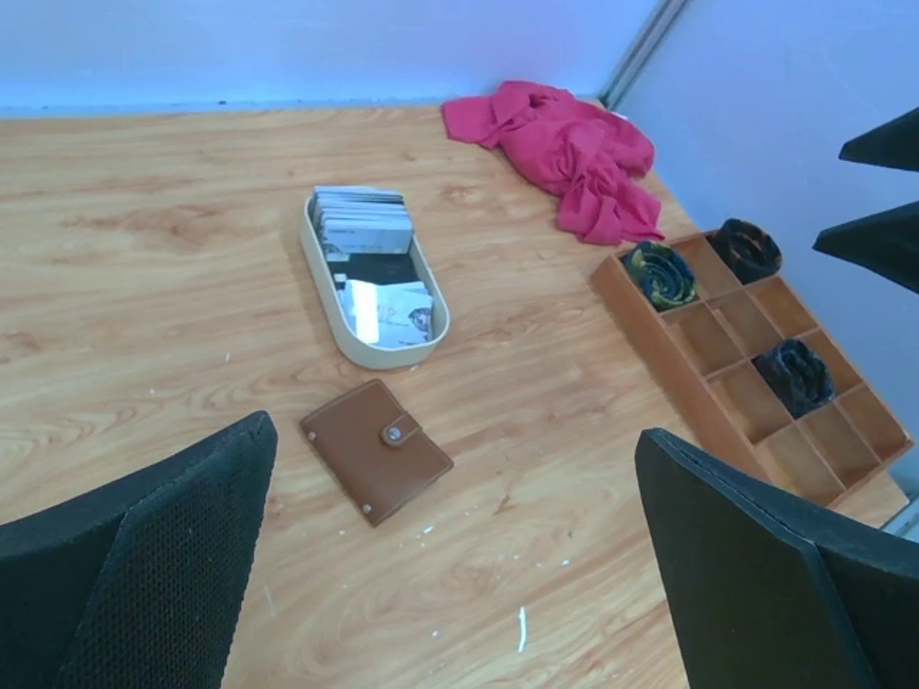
Give me the width of the wallet, please. Round it. Write numbers in words. Answer: Ten centimetres.
depth from camera for the wallet
Round it. Write numbers in words. Answer: Fifty centimetres.
